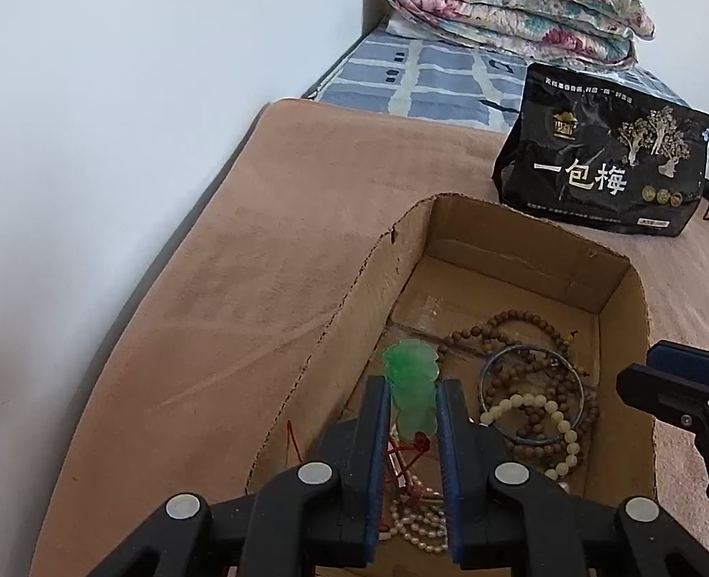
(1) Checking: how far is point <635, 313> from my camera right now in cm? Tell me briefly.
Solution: About 24.0 cm.
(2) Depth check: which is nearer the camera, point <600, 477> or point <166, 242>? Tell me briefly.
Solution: Point <600, 477>.
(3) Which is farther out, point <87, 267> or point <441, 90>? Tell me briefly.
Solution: Point <441, 90>.
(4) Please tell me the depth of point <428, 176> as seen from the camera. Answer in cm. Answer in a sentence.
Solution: I'd estimate 44.0 cm.
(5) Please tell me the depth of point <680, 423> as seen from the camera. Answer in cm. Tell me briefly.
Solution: Roughly 11.8 cm from the viewpoint.
